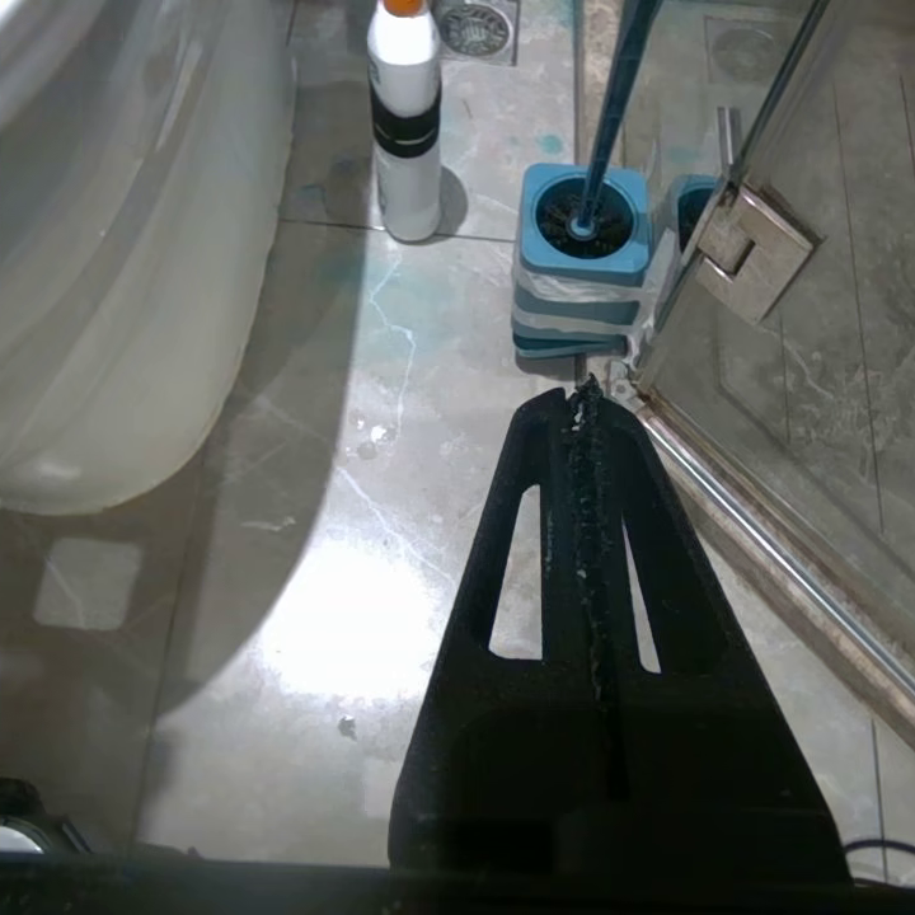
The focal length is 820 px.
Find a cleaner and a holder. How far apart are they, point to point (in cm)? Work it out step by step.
Cleaner: pixel (408, 127), depth ~ 66.3 cm
Holder: pixel (580, 256), depth ~ 63.8 cm
Difference in the image plane ~ 17.4 cm
Depth difference = 66.3 - 63.8 = 2.5 cm
Straight-line distance = sqrt(difference in the image plane**2 + depth difference**2) = sqrt(17.4**2 + 2.5**2) = 17.6 cm
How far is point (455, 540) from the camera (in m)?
0.713
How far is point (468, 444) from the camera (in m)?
0.747
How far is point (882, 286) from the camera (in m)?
0.450
